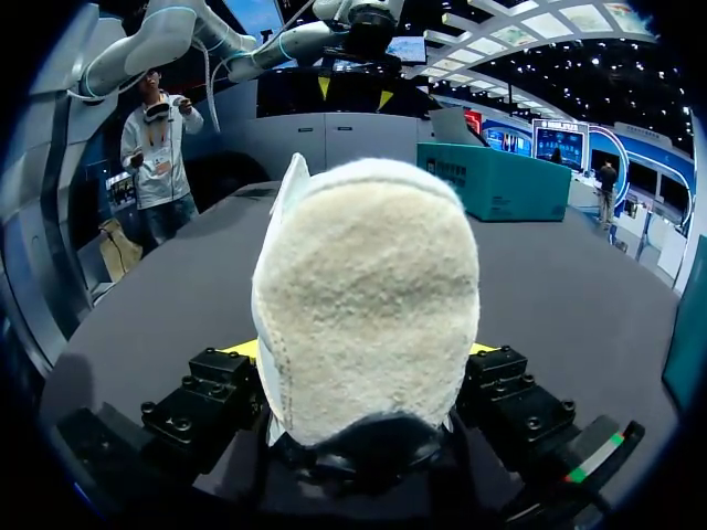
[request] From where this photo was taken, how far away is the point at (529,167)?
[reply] 13.8 in, roughly.
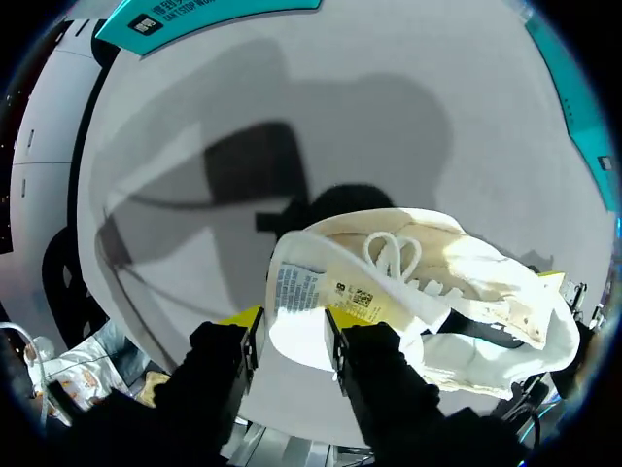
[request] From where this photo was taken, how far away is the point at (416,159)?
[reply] 5.6 in, roughly.
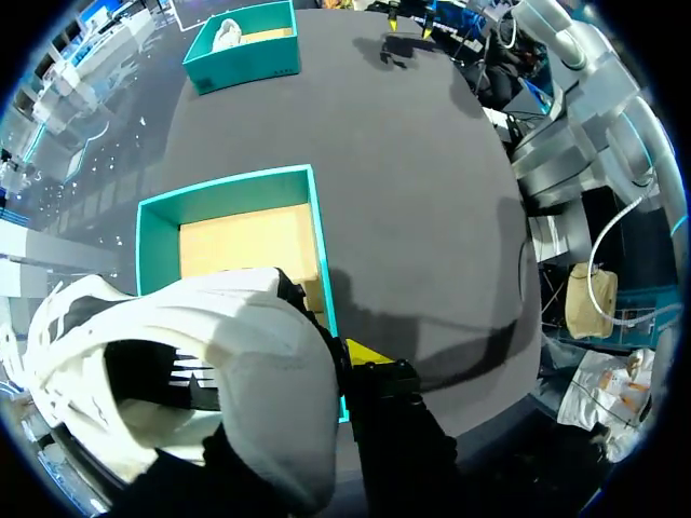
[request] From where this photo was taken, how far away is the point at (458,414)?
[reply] 16.2 in, roughly.
